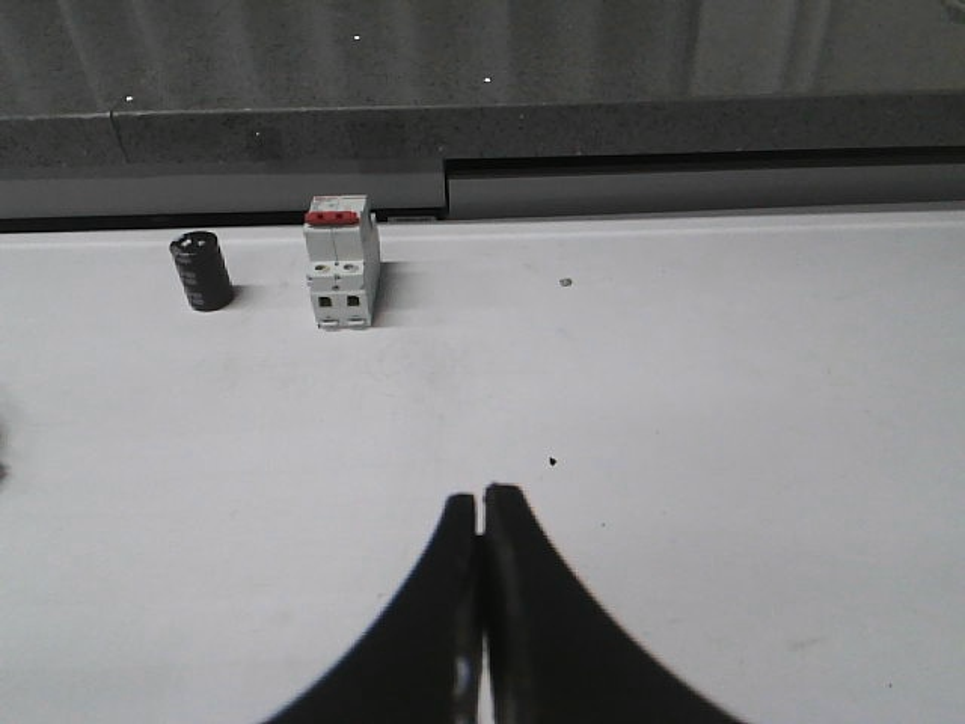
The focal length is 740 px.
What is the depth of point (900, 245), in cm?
53.9
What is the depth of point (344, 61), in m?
0.596
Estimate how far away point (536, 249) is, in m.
0.551
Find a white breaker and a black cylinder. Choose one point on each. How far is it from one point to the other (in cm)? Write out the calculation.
White breaker: at (340, 227), depth ~ 45.6 cm
Black cylinder: at (196, 249), depth ~ 47.4 cm
Difference in the image plane ~ 9.5 cm
Depth difference = 47.4 - 45.6 = 1.8 cm
Distance = sqrt(difference in the image plane**2 + depth difference**2) = sqrt(9.5**2 + 1.8**2) = 9.7 cm
